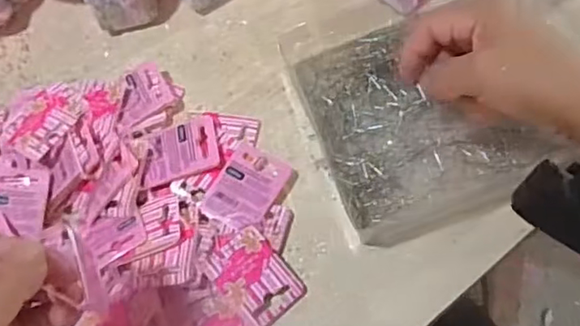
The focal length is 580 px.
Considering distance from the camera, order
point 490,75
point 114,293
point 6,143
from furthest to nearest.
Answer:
point 6,143 → point 114,293 → point 490,75

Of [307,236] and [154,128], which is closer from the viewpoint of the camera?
[307,236]

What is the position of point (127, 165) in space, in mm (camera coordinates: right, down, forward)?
(-121, 2, 435)

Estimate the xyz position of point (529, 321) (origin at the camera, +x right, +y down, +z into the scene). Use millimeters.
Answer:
(461, 305, 1093)

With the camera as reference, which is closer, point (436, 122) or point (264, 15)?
point (436, 122)

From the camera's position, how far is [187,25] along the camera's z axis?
20.20 inches

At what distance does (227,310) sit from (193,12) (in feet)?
0.886

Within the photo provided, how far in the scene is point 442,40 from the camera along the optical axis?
352mm

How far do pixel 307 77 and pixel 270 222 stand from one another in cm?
12.3

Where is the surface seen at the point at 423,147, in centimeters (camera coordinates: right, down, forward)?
(10.0, -1.2, 42.5)

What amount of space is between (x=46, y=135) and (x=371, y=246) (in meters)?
0.260

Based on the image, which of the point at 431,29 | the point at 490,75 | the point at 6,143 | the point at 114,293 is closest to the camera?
the point at 490,75

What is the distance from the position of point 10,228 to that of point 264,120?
20.6 cm

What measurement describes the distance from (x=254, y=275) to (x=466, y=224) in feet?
0.501

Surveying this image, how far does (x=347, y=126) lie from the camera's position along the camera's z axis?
439mm

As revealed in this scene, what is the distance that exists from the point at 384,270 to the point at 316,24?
0.220m

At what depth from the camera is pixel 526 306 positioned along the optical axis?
43.51 inches

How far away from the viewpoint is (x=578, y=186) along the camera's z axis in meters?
0.314

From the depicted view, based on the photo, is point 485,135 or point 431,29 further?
point 485,135

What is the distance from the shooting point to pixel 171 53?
0.500 meters

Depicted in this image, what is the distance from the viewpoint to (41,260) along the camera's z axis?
0.293m

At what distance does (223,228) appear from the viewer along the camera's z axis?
41.6 centimetres

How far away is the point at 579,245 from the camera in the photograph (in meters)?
0.321
